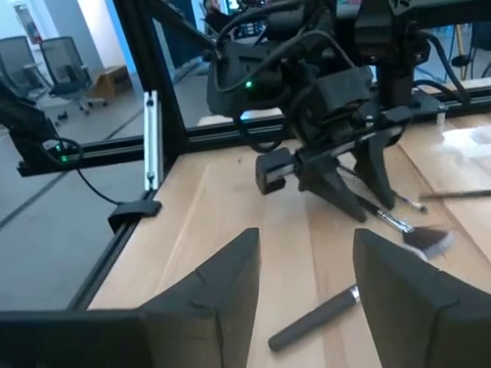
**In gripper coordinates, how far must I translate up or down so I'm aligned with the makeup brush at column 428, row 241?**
Down 9.1 centimeters.

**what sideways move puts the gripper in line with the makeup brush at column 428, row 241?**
Right 12.0 centimeters.

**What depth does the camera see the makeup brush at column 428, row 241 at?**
28.9 centimeters.

